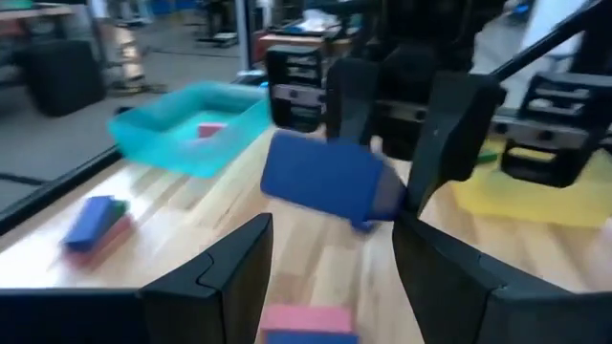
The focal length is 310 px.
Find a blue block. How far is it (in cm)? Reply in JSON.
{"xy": [92, 225], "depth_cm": 30.8}
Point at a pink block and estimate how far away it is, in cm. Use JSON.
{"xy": [285, 318], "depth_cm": 25.9}
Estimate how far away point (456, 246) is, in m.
0.079
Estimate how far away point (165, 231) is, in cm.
36.5
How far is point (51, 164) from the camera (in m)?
2.130
